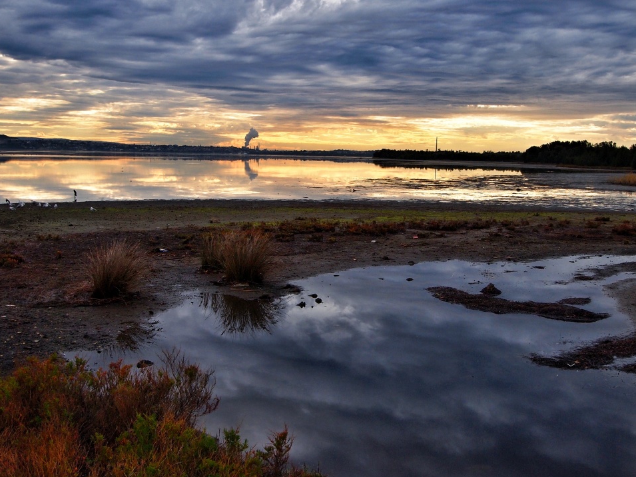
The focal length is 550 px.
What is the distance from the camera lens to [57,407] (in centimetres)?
451

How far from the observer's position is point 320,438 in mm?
5155

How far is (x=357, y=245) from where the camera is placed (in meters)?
15.4

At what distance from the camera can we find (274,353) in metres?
7.32

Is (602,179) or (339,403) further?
(602,179)

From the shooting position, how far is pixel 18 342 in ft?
23.5

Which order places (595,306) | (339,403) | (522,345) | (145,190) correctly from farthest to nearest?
1. (145,190)
2. (595,306)
3. (522,345)
4. (339,403)

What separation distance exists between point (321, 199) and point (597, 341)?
24.0m

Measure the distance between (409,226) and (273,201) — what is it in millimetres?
12299

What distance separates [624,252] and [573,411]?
35.0ft

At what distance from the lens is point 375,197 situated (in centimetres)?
3276

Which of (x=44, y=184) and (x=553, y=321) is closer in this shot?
(x=553, y=321)

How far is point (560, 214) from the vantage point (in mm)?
24814

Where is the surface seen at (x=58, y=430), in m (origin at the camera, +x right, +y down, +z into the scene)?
(-1.98, 1.46, 4.18)

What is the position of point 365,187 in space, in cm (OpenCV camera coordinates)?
(363, -386, 4141)

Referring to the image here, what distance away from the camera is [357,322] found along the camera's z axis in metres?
8.60

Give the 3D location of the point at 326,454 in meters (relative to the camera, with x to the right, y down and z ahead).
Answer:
(0.08, 1.93, 4.90)

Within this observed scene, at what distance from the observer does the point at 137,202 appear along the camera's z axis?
90.9ft

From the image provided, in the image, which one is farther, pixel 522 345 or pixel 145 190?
pixel 145 190

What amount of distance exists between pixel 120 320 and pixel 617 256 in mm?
12262

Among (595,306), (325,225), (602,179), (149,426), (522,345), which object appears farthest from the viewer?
(602,179)

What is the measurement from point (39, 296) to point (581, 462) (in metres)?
8.57

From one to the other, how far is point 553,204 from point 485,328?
24409mm
